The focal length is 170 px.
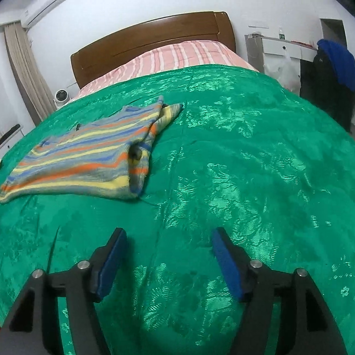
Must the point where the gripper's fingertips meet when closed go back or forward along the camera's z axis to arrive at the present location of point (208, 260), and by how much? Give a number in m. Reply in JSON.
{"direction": "back", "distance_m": 0.026}

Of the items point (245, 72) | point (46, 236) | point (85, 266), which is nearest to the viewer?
point (85, 266)

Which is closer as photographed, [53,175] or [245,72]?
[53,175]

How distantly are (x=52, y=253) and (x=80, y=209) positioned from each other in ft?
0.190

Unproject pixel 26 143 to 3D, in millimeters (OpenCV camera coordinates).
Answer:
(-672, -165, 520)

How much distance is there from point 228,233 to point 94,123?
0.398m

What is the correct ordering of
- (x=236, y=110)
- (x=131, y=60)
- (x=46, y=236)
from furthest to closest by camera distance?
(x=131, y=60) → (x=236, y=110) → (x=46, y=236)

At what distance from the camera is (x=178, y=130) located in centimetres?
24.6

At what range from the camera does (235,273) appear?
6.9cm

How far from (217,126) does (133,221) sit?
175 millimetres

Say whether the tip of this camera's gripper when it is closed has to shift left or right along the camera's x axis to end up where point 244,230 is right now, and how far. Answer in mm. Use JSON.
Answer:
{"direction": "right", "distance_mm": 56}

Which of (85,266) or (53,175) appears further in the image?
(53,175)

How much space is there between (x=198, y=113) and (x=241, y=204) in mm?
202

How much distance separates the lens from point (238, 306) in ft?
0.242

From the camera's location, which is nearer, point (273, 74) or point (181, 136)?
point (181, 136)

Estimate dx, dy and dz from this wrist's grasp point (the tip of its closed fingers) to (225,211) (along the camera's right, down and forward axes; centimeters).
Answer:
(4.5, -1.7, 0.2)

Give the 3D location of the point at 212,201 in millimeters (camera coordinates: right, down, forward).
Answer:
(29, 20, 139)

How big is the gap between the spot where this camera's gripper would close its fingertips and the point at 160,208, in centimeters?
2.5

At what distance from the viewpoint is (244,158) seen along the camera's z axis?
0.172 meters

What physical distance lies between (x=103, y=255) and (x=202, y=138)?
0.181m

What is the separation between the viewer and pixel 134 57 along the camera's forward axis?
4.651 feet

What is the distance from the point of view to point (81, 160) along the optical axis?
22.3cm

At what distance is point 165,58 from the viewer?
1.150 meters

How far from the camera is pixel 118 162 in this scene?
187 millimetres

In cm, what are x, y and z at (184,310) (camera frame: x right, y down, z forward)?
(0.6, 7.8, 7.7)

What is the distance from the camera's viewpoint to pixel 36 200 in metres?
0.188

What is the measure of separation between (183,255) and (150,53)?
1.661 metres
